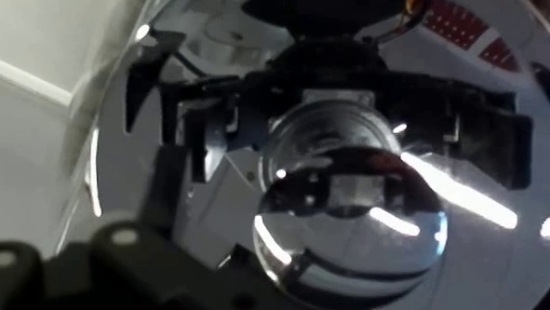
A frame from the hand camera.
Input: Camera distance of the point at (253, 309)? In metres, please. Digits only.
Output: 0.091
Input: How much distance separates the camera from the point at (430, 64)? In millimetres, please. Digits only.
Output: 165
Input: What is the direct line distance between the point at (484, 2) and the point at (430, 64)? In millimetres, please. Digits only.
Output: 19
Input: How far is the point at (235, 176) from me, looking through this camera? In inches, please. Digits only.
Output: 6.9
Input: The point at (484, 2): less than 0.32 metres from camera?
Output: Yes.
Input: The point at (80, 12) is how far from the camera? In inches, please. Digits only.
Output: 13.9
